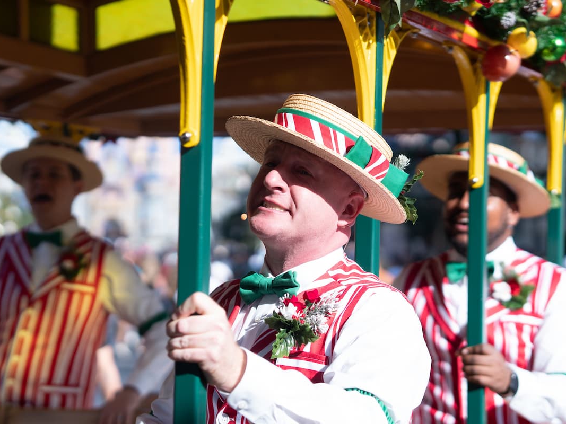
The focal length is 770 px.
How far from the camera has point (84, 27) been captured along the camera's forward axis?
4.16 meters

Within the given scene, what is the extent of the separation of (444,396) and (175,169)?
20800mm

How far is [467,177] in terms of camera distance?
12.5 feet

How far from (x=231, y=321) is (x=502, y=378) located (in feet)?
4.91

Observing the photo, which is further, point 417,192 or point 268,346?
point 417,192

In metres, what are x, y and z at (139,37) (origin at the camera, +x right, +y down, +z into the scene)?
(-0.76, -0.93, 4.08)

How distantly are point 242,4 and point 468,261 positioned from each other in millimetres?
1703

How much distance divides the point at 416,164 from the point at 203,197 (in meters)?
11.5

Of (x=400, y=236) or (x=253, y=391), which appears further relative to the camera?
(x=400, y=236)

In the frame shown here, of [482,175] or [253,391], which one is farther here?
[482,175]

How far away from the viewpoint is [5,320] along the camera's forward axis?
4.27 meters

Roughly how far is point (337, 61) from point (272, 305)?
2475 mm

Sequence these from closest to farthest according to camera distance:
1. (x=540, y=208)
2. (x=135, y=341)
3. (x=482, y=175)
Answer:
1. (x=482, y=175)
2. (x=540, y=208)
3. (x=135, y=341)

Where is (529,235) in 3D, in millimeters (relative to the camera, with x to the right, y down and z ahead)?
(4602, 441, 14466)

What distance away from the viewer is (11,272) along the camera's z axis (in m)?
4.32

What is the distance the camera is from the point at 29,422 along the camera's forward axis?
382 cm

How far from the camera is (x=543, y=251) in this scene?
13.9 meters

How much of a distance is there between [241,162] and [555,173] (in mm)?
16253

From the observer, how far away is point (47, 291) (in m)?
4.31

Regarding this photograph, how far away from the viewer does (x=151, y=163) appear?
2251 cm

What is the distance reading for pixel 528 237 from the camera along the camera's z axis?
47.3 feet

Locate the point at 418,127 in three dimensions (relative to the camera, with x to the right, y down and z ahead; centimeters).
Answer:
(88, -55, 502)

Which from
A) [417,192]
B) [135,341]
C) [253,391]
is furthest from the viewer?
[417,192]
